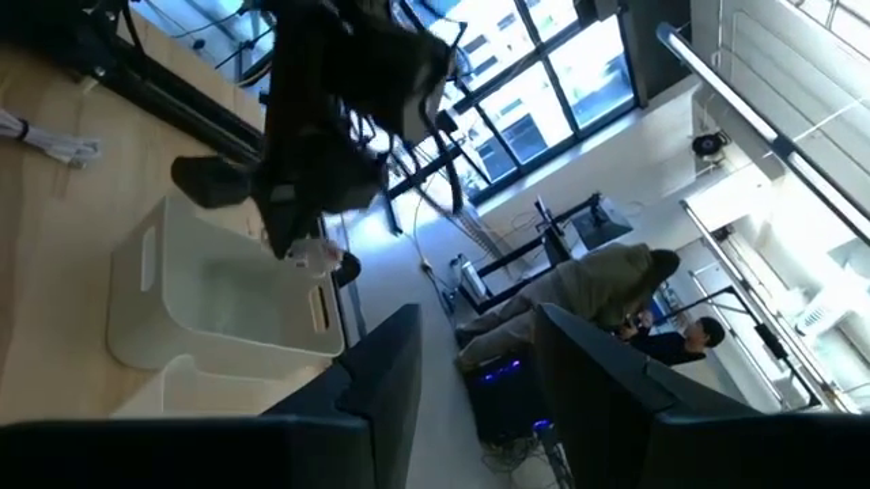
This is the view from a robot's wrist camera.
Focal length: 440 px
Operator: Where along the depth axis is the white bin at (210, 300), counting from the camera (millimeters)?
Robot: 437
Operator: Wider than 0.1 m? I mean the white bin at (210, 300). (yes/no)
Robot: yes
